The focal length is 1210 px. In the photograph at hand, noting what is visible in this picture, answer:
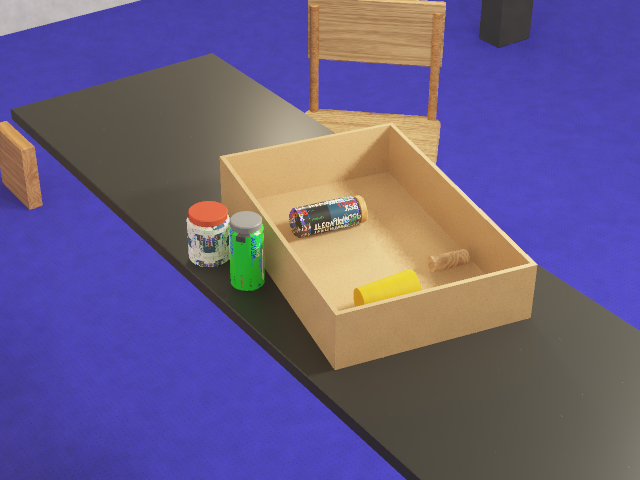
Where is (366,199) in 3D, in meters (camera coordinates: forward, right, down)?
(2.609, 0.100, -0.087)

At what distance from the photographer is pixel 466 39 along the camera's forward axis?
5.52 m

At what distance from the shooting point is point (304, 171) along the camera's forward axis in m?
2.62

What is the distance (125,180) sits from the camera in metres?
2.67

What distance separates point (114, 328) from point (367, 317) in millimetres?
1748

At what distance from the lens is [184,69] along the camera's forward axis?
3155 millimetres

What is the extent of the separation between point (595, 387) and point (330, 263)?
0.59 m

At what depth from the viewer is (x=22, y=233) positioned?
13.545 feet

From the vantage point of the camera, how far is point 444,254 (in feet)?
7.80

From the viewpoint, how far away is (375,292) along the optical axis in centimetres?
221.6

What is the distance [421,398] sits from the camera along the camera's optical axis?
6.780 feet

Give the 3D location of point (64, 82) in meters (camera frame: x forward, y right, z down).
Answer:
(5.114, -1.080, -0.666)

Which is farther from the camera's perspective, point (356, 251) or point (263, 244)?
point (356, 251)

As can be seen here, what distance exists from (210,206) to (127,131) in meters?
0.58

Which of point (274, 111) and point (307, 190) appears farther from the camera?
point (274, 111)

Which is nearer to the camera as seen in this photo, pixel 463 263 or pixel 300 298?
pixel 300 298

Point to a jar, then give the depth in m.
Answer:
[246,251], 2.267 m

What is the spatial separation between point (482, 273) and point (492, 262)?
0.05 metres
